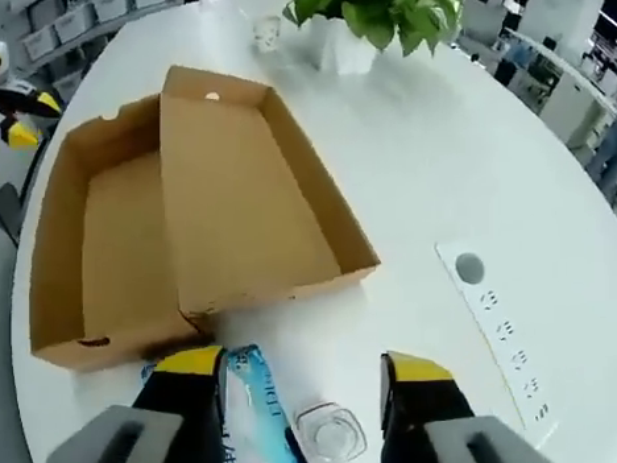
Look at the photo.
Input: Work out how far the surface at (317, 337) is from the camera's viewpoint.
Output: 9.5 inches
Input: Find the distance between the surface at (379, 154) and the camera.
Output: 14.7 inches
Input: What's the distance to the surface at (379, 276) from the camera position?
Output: 10.9 inches
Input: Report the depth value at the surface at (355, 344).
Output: 9.4 inches
